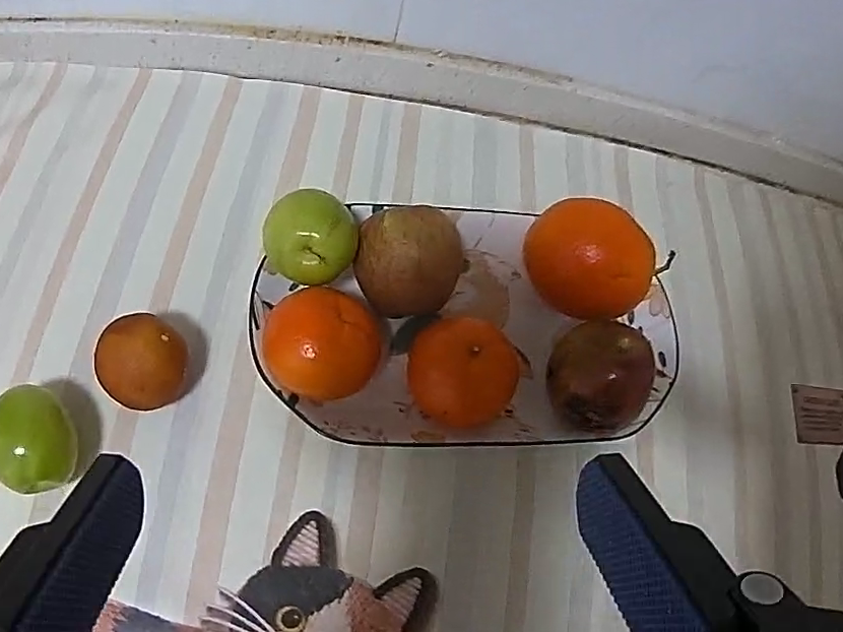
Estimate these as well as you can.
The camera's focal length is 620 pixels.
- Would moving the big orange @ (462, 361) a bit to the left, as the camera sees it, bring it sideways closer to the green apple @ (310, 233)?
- Yes
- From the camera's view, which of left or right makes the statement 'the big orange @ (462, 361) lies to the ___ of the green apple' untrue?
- Left
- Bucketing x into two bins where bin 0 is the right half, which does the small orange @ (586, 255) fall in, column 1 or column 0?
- Column 0
